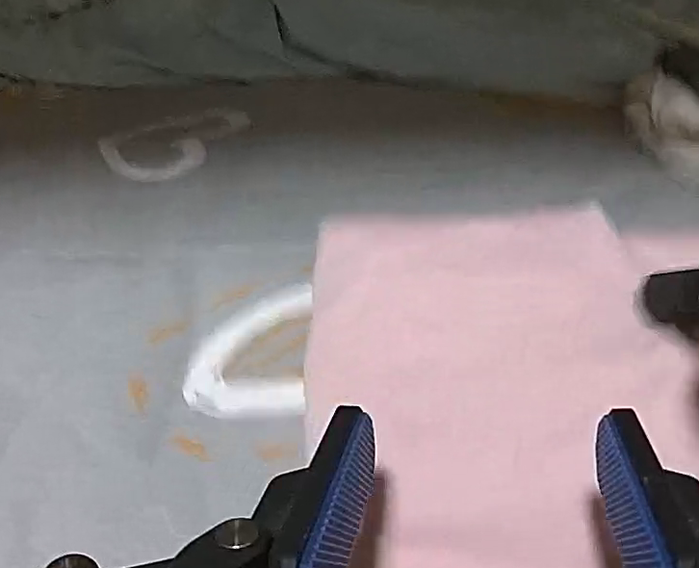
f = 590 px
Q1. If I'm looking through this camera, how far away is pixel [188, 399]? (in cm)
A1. 20.1 cm

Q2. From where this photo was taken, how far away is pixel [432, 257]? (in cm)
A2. 21.4 cm

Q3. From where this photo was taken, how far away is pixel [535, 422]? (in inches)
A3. 6.2 in

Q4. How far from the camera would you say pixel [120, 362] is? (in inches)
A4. 8.5 in

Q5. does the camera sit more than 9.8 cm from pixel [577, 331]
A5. yes

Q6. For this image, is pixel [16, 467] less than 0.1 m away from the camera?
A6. no

